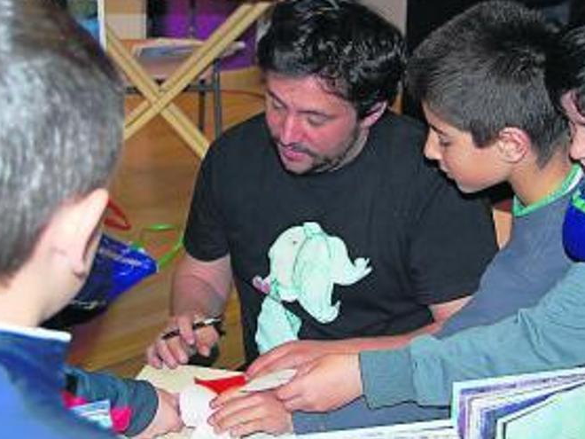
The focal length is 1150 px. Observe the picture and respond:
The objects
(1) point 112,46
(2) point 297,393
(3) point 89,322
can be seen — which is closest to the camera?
(2) point 297,393

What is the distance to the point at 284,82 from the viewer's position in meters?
1.65

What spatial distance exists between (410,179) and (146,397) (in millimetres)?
572

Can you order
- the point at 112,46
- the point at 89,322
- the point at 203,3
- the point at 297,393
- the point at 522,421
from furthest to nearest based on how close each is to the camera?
the point at 203,3 > the point at 112,46 > the point at 89,322 > the point at 297,393 > the point at 522,421

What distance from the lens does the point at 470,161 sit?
4.96 ft

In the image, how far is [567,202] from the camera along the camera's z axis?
4.64ft

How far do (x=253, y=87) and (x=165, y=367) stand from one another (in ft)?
13.1

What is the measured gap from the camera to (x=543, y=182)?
147 cm

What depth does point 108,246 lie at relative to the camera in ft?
6.96

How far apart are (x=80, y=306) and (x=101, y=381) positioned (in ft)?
2.87

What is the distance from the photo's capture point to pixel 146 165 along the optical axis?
4.27 m

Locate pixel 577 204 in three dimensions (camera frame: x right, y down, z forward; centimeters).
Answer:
(29, -2, 114)

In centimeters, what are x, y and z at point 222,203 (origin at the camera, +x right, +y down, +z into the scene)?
(-11, -3, 180)

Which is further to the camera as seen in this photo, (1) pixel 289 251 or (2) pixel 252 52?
(2) pixel 252 52

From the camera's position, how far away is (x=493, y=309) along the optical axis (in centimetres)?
145

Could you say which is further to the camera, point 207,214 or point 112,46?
point 112,46

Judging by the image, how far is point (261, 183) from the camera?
1.76 m

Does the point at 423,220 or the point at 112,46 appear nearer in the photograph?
the point at 423,220

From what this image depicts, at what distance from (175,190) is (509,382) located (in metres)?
2.92

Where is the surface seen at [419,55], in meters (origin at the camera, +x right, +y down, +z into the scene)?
(0.17, -0.22, 1.54)

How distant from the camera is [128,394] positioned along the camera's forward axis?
1.30 m

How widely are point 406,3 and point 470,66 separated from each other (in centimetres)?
304

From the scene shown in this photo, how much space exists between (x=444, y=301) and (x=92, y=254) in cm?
93
